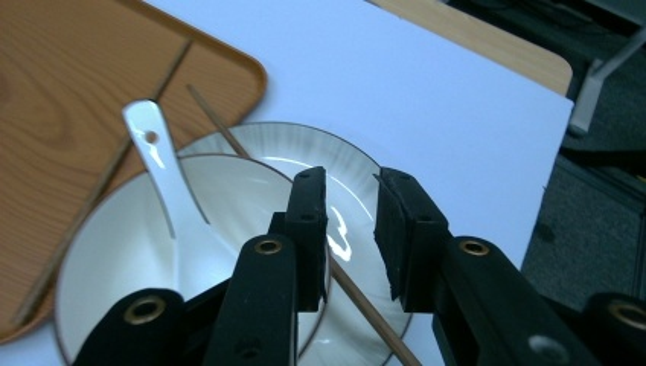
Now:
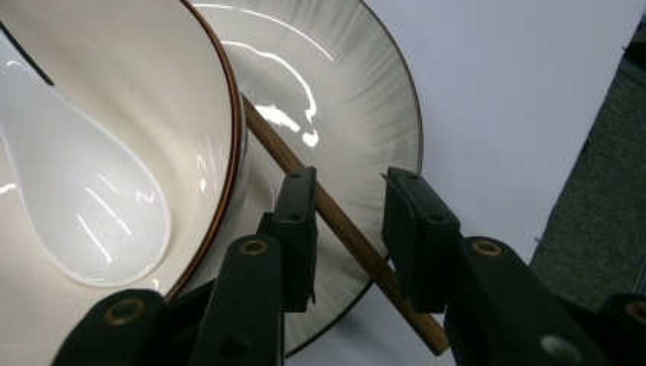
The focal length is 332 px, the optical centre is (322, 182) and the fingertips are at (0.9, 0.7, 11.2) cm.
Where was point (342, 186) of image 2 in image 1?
[367, 284]
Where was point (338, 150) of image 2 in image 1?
[364, 259]
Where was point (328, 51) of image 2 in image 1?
[353, 191]
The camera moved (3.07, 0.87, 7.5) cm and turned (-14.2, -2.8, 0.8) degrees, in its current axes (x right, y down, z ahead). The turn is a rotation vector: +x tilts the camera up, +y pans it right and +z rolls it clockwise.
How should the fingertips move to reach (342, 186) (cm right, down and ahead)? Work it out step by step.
Same point in image 1: (367, 284)
Lens distortion: small
Corrected for the turn = (367, 284) rotated by (14.2, 2.8, -0.8) degrees = (382, 198)
Disparity in x = 382 - 342 = 40 px
Pixels from centre = 382 - 322 = 60 px
Depth = (focal length * move right - pixels from centre * move ahead) / disparity = (332 * 3.07 - 60 * 7.5) / 40 = (1019.24 - 450) / 40 = 569.24 / 40 = 14.2 cm
Right of the camera = (x - centre x) * depth / focal length = (342 - 322) * 14.2 / 332 = 0.9 cm
Down from the camera = (y - centre y) * depth / focal length = (186 - 182) * 14.2 / 332 = 0.2 cm
From the fingertips = (right, down, depth) - fingertips = (0.9, 0.2, 14.2) - (0.9, 0.7, 11.2) = (0.0, -0.5, 3.0) cm
Would the fingertips close on that exact spot? no
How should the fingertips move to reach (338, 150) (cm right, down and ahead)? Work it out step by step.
Same point in image 1: (364, 259)
Lens distortion: small
Corrected for the turn = (364, 259) rotated by (14.2, 2.8, -0.8) degrees = (380, 175)
Disparity in x = 380 - 338 = 42 px
Pixels from centre = 380 - 322 = 58 px
Depth = (focal length * move right - pixels from centre * move ahead) / disparity = (332 * 3.07 - 58 * 7.5) / 42 = (1019.24 - 435) / 42 = 584.24 / 42 = 13.9 cm
Right of the camera = (x - centre x) * depth / focal length = (338 - 322) * 13.9 / 332 = 0.7 cm
Down from the camera = (y - centre y) * depth / focal length = (150 - 182) * 13.9 / 332 = -1.3 cm
From the fingertips = (right, down, depth) - fingertips = (0.7, -1.3, 13.9) - (0.9, 0.7, 11.2) = (-0.2, -2.0, 2.7) cm
Would the fingertips close on that exact spot? no
